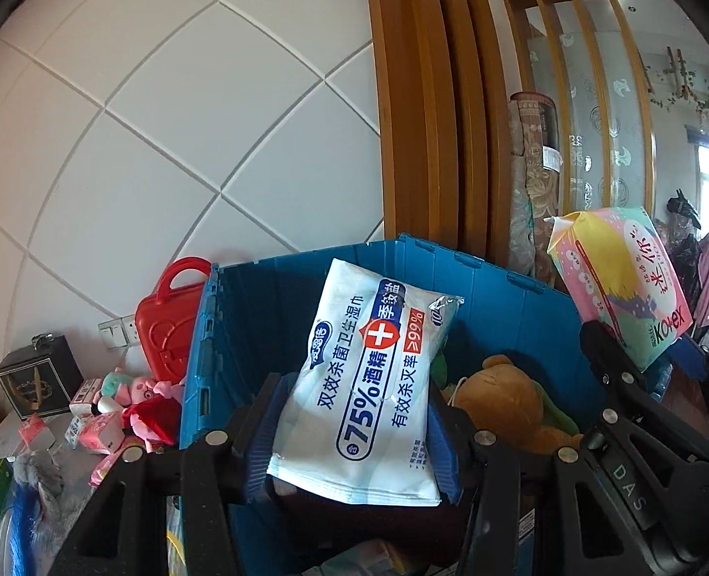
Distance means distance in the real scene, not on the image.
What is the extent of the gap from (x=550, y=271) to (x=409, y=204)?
735mm

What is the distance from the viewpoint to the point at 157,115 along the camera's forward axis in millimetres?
498

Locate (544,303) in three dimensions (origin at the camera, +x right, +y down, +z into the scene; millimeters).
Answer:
(234, 15, 312)

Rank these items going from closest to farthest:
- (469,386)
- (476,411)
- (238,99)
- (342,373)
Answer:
(342,373) → (476,411) → (469,386) → (238,99)

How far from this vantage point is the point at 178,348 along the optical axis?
527mm

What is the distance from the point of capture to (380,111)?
69.0cm

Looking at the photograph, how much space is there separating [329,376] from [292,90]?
2.538 feet

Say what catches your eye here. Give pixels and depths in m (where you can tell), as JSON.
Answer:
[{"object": "red toy case", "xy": [170, 325], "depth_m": 0.511}, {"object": "open blue folding crate", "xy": [503, 287], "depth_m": 0.374}, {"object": "brown teddy bear", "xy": [508, 402], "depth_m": 0.240}, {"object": "white quilted wall", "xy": [180, 146], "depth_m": 0.554}, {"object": "black gift box", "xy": [40, 384]}, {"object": "pink plush pig", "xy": [145, 393]}]

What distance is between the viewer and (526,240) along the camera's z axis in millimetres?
933

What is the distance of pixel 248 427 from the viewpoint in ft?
0.244

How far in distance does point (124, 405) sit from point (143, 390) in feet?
0.206

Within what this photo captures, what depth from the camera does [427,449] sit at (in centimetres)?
8.8

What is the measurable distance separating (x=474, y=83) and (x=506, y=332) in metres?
0.779

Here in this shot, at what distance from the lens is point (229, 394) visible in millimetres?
227

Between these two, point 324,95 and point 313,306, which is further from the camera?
point 324,95

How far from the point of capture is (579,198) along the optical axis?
1.007 m

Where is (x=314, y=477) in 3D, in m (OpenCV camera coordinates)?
(-0.013, 0.062, 0.083)

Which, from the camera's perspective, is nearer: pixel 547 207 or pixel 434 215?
pixel 434 215
